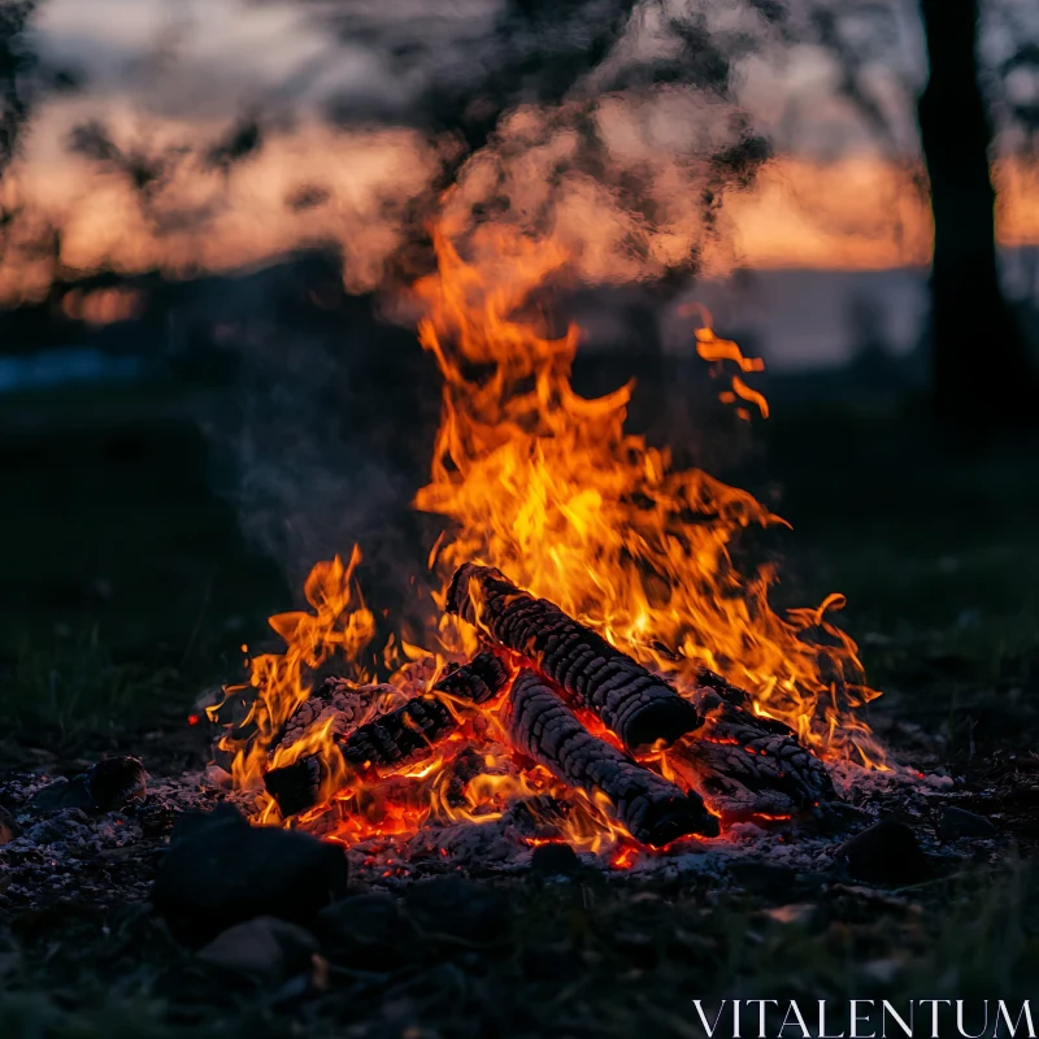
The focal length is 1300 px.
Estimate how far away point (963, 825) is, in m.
4.262
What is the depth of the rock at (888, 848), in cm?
377.1
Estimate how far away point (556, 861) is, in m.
3.764
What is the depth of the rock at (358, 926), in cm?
323.6
